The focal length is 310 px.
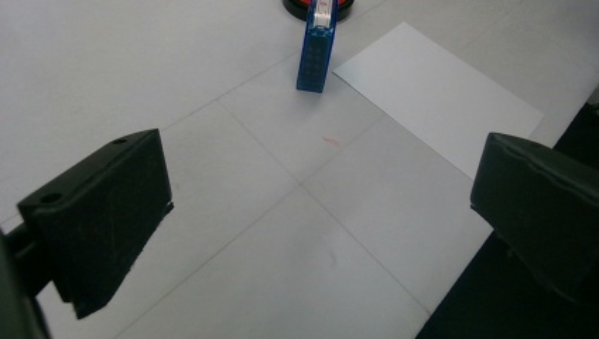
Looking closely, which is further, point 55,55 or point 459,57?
point 459,57

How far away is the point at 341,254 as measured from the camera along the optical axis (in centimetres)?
17.9

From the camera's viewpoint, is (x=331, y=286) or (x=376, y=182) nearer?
(x=331, y=286)

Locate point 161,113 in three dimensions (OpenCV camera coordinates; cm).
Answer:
(-9.5, -3.9, 21.3)

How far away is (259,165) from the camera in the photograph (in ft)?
0.659

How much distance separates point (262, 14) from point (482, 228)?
0.814ft

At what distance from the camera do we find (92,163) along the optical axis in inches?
2.69

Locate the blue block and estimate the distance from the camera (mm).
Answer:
(315,58), 211 mm

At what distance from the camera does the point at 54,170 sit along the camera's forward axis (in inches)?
7.23

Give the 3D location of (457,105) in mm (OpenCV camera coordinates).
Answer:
(130, -52, 249)

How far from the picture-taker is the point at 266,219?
184 mm

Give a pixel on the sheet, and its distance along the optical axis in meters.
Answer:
(440, 95), 0.252 meters

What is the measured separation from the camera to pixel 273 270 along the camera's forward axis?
0.170 metres

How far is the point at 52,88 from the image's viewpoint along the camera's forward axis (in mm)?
213

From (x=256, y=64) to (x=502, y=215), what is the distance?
212 mm

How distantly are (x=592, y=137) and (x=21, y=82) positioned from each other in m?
0.441

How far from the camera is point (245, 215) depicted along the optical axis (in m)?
0.183

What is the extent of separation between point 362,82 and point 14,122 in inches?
9.63

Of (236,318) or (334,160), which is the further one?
(334,160)
